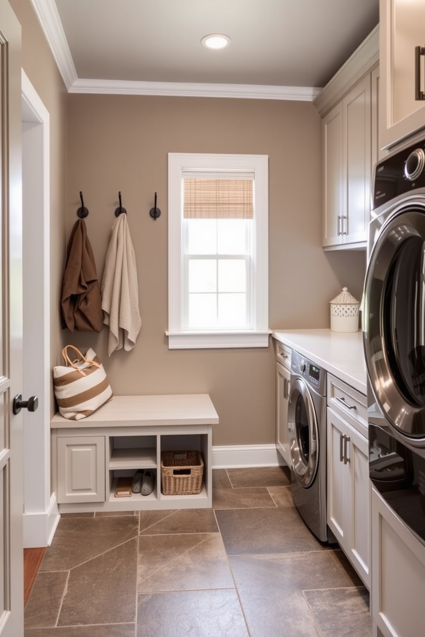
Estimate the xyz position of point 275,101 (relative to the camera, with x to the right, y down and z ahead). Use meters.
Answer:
(0.44, -1.51, 3.64)

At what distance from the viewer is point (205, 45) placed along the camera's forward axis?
9.72 feet

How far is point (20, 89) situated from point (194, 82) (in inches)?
86.0

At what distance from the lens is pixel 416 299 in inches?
54.1

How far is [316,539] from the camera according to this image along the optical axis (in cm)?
265

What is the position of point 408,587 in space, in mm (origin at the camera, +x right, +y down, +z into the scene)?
(538, 738, 1436)

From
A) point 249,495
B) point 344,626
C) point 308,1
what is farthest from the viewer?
point 249,495

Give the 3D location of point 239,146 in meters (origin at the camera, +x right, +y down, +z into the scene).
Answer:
(0.19, -1.19, 3.63)

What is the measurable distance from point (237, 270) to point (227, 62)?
134 centimetres

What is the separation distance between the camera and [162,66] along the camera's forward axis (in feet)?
10.7

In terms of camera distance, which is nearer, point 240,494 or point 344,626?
point 344,626

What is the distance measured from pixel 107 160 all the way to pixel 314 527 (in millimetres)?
2596

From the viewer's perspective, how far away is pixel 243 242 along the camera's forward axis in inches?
147

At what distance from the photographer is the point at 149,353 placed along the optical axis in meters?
3.62

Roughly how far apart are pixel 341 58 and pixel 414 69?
77.8 inches

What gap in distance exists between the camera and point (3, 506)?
4.73 ft

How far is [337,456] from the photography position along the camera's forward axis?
2.34 m

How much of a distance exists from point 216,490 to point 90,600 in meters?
1.27

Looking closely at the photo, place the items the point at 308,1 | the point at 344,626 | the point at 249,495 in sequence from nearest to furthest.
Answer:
the point at 344,626, the point at 308,1, the point at 249,495

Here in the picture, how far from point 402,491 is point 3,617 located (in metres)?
1.14

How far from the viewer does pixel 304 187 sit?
3.70m

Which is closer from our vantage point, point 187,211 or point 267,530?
point 267,530
